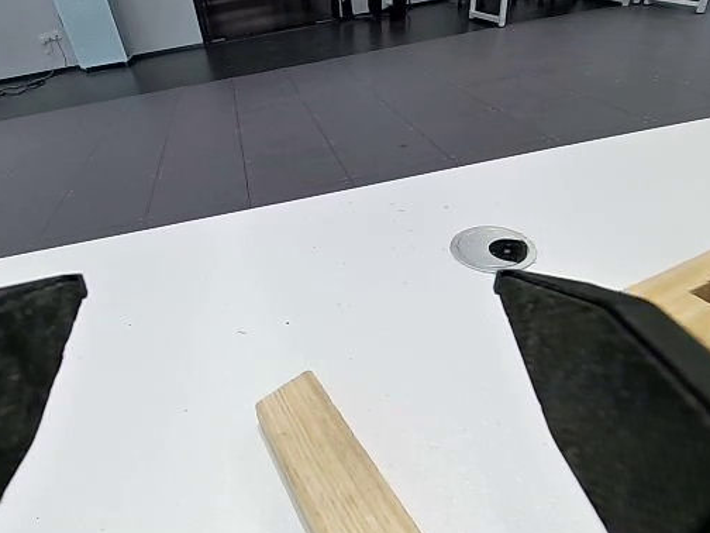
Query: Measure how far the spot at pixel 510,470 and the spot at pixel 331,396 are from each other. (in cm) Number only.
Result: 10.1
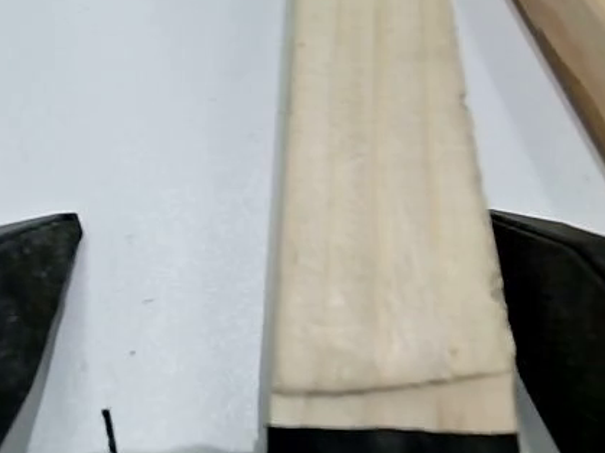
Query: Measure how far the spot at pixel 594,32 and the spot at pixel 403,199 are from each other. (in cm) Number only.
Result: 7.7
